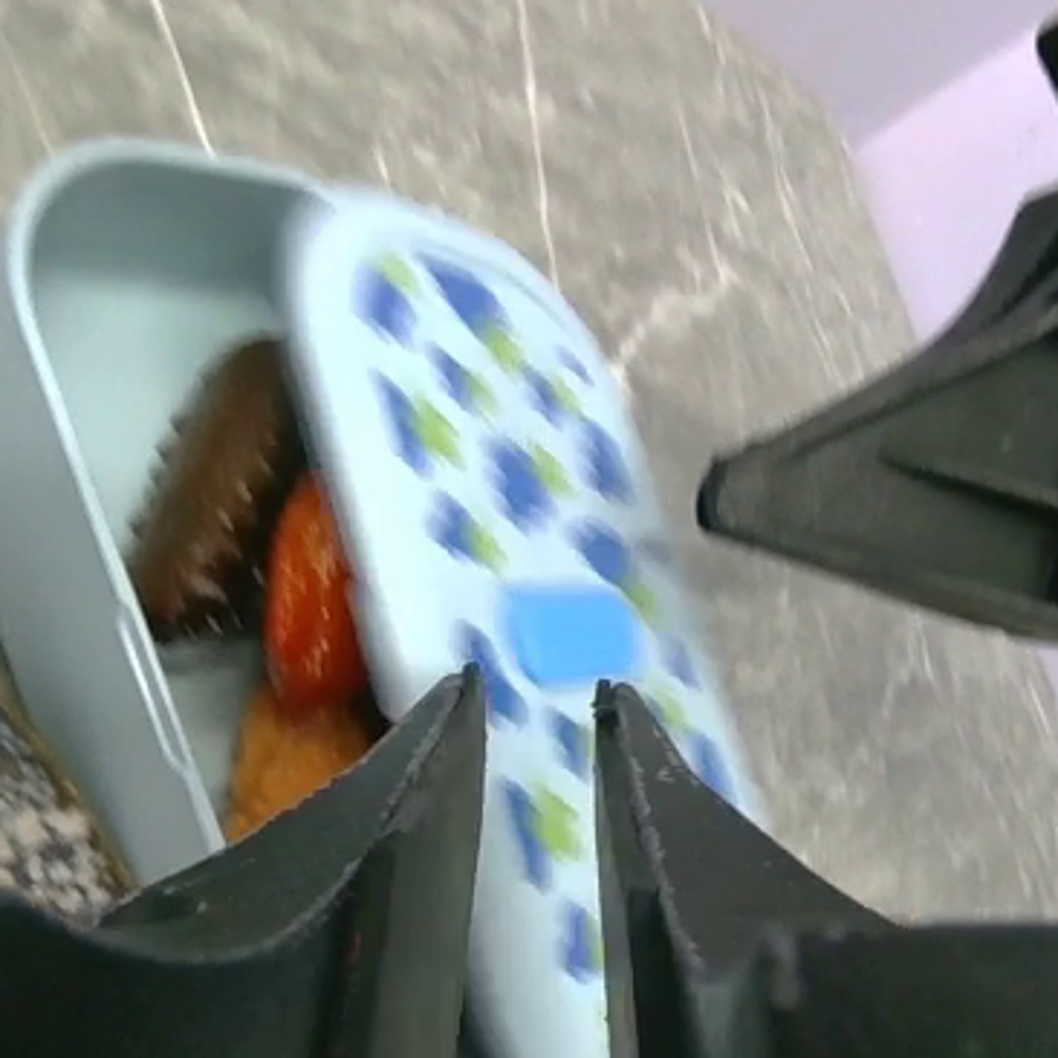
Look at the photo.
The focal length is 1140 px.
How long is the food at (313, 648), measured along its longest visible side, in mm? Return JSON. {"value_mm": 36}
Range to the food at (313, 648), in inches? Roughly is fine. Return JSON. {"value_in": 7}
